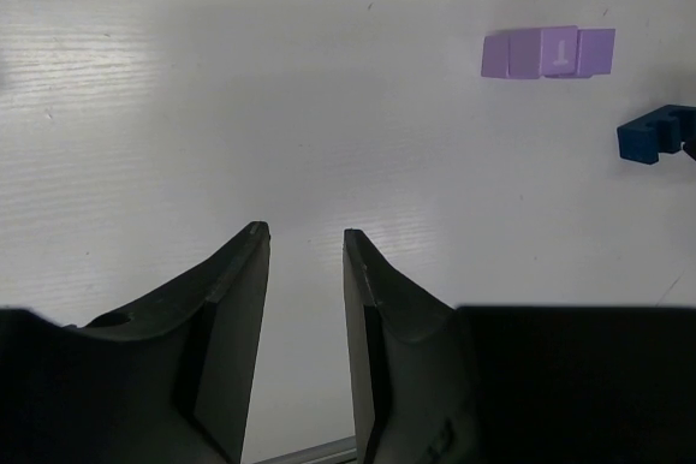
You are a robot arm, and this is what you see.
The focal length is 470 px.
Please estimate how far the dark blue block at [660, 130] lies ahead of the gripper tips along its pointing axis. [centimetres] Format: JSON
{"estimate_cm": 20.5}
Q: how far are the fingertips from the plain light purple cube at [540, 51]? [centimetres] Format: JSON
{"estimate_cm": 22.9}
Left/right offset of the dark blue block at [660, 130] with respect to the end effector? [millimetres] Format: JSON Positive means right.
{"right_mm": 290}
